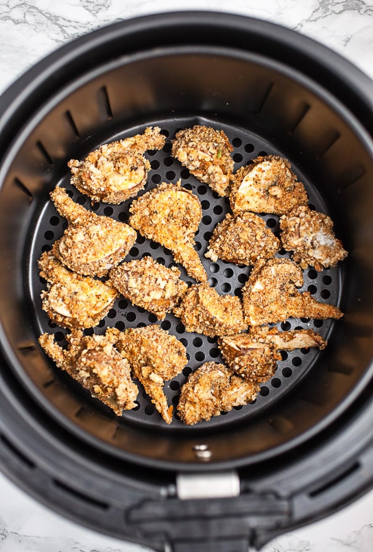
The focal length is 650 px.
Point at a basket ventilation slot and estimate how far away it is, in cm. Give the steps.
Position in the image: (105, 102)
Endpoints: (101, 88), (109, 118)
Span in pixels = √((109 - 101)² + (118 - 88)²) = 31 px
True span ≈ 1.7 cm
Distance = focal length × true span / span in pixels = 650 × 1.7 / 31 = 35.6 cm
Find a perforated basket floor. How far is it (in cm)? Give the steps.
Position in the image: (216, 277)
Endpoints: (97, 145), (266, 406)
Span in pixels = √((266 - 97)² + (406 - 145)²) = 311 px
True span ≈ 18.5 cm
Distance = focal length × true span / span in pixels = 650 × 18.5 / 311 = 38.7 cm
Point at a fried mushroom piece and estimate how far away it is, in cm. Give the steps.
Position in the image: (264, 350)
Endpoints: (224, 358), (321, 337)
Span in pixels = √((321 - 224)² + (358 - 337)²) = 99 px
True span ≈ 5.7 cm
Distance = focal length × true span / span in pixels = 650 × 5.7 / 99 = 37.4 cm
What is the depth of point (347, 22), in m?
0.406
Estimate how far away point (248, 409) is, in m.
0.383
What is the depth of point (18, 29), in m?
0.405
